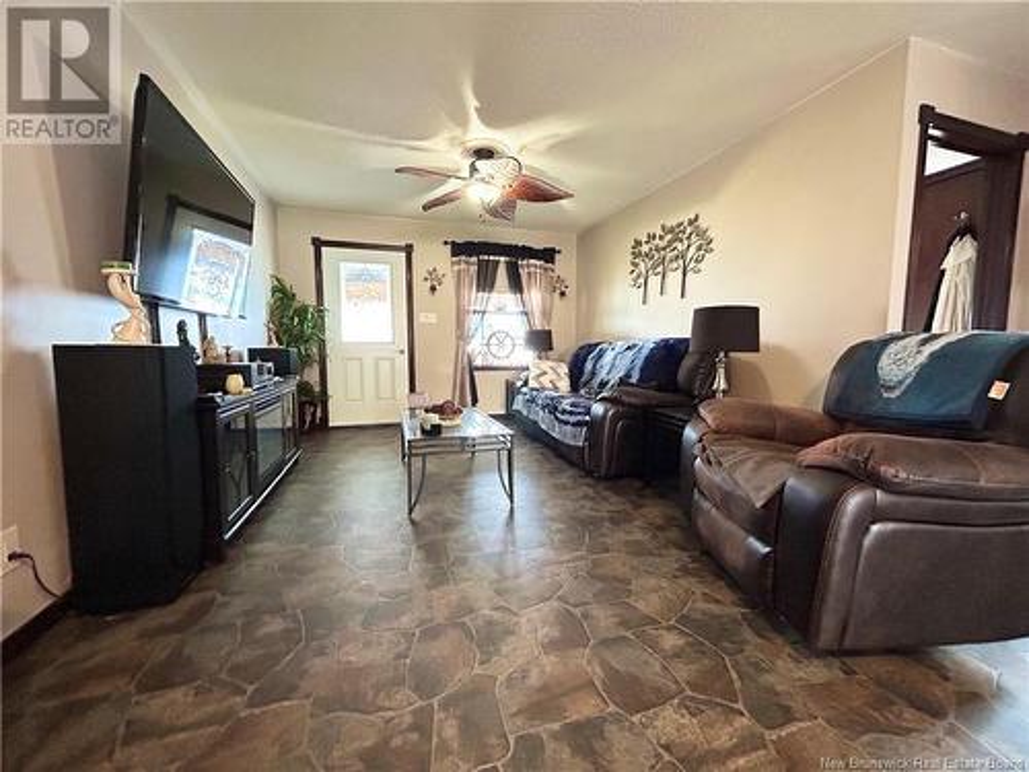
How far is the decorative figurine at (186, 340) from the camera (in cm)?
217.6
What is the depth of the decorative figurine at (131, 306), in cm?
158.7
